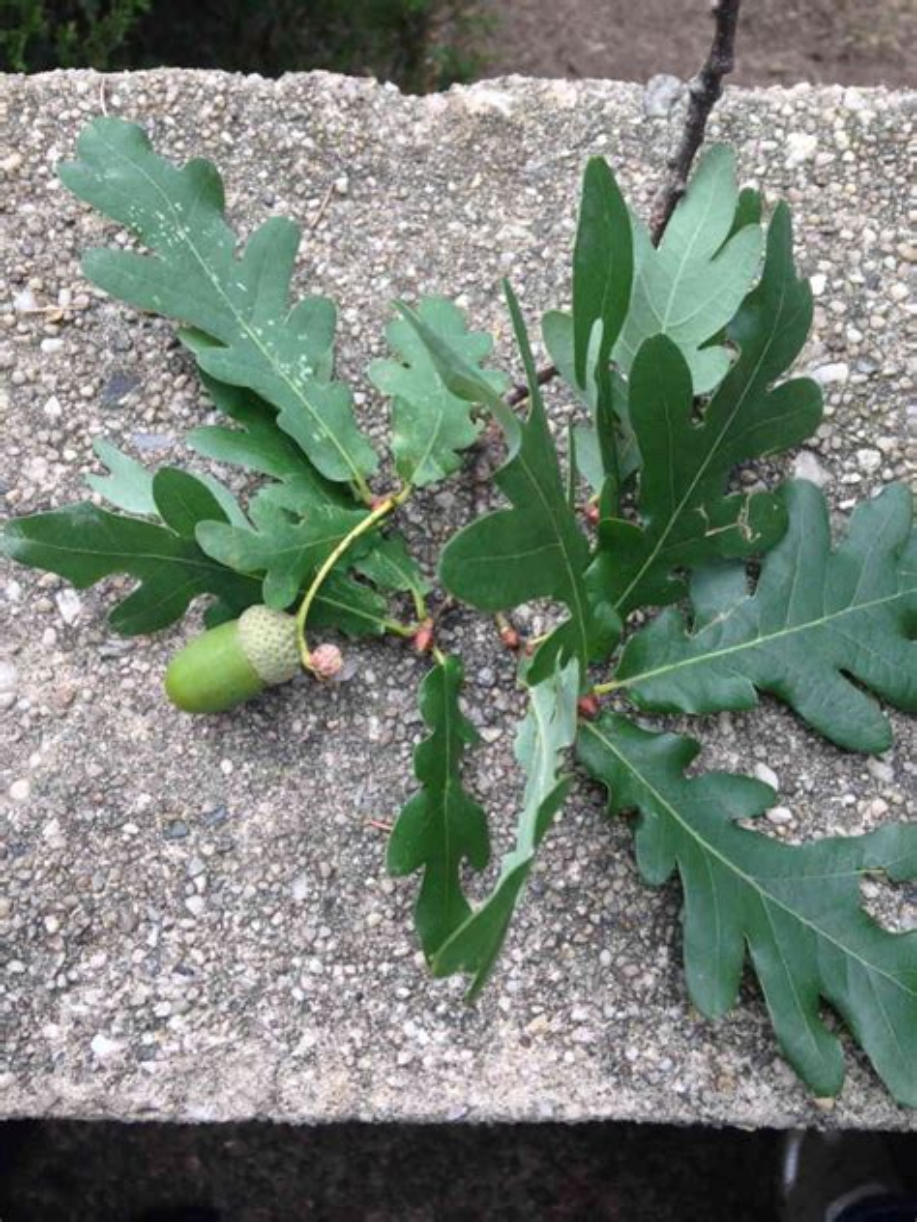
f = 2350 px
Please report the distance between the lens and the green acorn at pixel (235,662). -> The estimated depth of the green acorn at pixel (235,662) from the camera is 46.0cm.
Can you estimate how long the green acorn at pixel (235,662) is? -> Judging from the image, the green acorn at pixel (235,662) is about 2.8cm long.
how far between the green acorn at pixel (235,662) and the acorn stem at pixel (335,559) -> The vector from the green acorn at pixel (235,662) to the acorn stem at pixel (335,559) has a length of 2.8cm.
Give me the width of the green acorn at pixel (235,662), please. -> For the green acorn at pixel (235,662), the width is 1.5cm.
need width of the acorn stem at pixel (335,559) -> The physical width of the acorn stem at pixel (335,559) comes out to 0.2cm.
